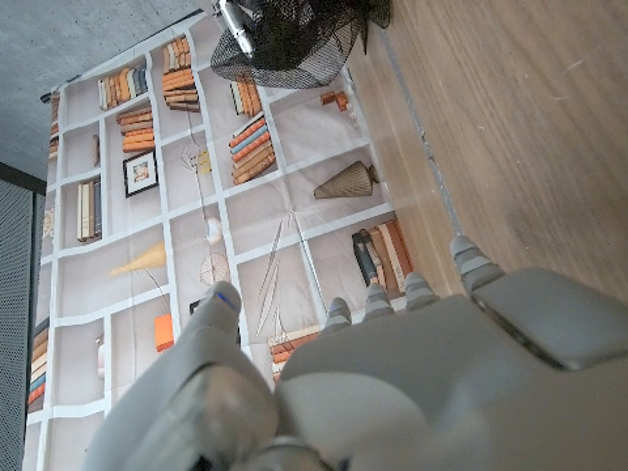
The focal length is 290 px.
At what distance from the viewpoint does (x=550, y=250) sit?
0.171m

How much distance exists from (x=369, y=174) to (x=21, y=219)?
1628mm

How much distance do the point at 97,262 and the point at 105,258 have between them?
2.1 centimetres

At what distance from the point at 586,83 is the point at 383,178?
0.470 m

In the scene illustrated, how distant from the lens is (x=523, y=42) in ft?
0.496

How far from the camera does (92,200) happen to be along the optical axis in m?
0.734

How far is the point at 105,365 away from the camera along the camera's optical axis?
23.09 inches

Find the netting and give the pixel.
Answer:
(297, 33)

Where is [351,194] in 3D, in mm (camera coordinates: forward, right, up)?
(594, 75, 76)

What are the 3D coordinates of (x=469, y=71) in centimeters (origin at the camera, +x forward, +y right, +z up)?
(20.5, 10.7, 10.4)

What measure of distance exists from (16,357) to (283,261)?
1317 mm

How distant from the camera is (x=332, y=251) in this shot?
0.566 metres

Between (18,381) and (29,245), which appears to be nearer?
(18,381)

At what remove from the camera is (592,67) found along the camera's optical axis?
120 millimetres

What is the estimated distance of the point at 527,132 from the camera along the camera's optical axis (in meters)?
0.165

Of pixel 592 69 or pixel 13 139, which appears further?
pixel 13 139

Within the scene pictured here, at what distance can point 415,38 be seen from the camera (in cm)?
28.0

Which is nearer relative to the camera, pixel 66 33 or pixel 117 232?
pixel 117 232
